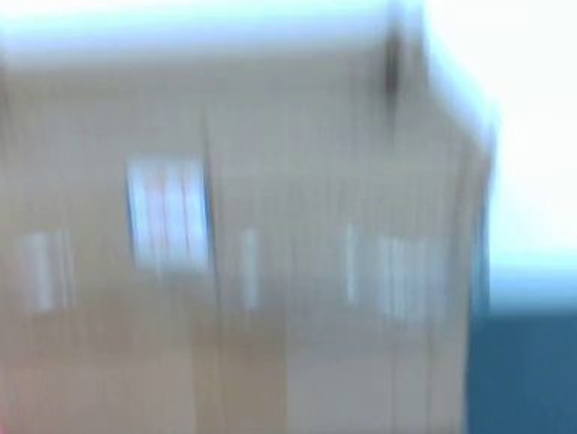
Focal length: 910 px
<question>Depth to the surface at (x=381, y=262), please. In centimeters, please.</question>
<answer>46.2cm.</answer>
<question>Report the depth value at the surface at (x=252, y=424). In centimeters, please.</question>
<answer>51.5cm.</answer>
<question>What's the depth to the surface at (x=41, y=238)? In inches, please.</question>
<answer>17.8in.</answer>
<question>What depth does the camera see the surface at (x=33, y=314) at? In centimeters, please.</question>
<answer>47.6cm.</answer>
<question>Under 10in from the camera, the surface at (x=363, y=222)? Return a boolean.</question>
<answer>False</answer>
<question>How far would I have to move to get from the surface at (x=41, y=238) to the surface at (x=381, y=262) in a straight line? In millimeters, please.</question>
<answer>169mm.</answer>
